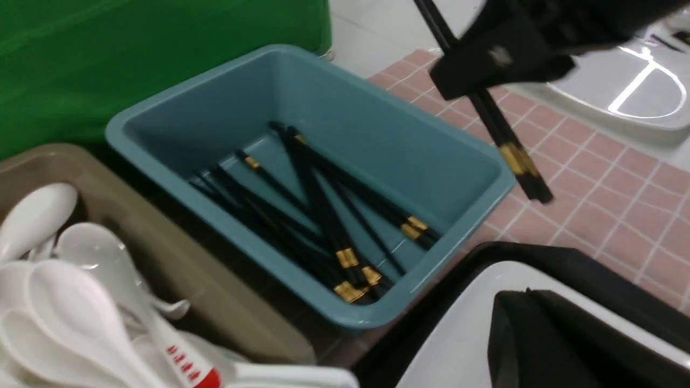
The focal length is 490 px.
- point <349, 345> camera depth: 38.2 centimetres.
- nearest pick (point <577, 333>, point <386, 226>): Point <577, 333>.
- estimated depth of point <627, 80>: 66.2 centimetres.
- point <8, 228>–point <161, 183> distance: 10.8 centimetres.
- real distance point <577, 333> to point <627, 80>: 68.5 centimetres.
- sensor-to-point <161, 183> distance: 37.0 centimetres.
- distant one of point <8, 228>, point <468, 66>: Point <8, 228>.
